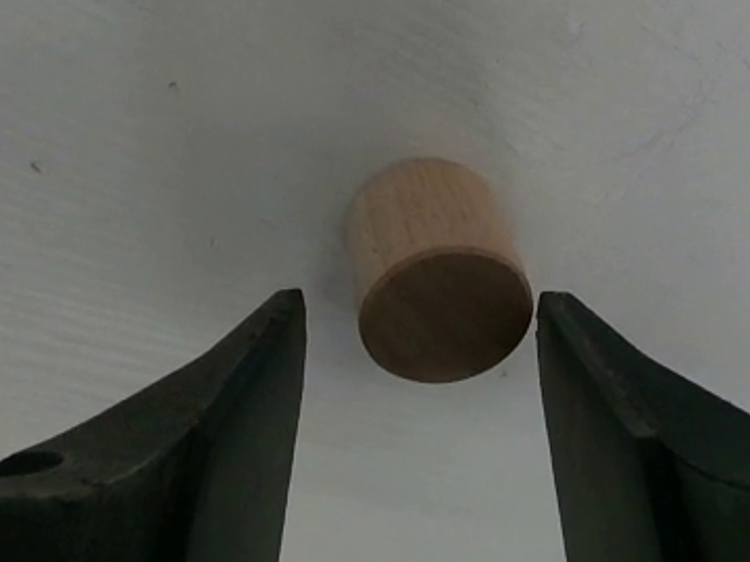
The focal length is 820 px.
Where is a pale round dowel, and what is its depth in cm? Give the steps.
Location: (440, 275)
Endpoints: (396, 164), (467, 376)
Apparent size = sqrt((467 - 396)^2 + (376 - 164)^2) = 224 px
Physical size ≈ 3.8 cm
Depth = focal length * physical size / apparent size = 820 * 3.8 / 224 = 13.9 cm
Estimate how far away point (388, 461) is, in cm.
18.7
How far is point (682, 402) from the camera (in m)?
0.093
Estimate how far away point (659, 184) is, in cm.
15.9
